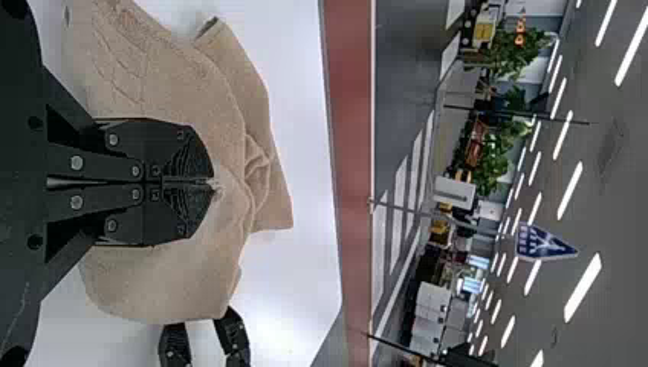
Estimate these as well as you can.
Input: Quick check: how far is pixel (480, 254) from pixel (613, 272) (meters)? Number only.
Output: 7.807
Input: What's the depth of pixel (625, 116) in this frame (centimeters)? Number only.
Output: 449.4
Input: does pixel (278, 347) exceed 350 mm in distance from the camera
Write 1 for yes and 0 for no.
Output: 1
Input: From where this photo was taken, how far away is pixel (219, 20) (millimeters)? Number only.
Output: 338
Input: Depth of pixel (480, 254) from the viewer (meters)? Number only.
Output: 11.257
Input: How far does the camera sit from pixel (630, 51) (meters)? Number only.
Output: 4.796
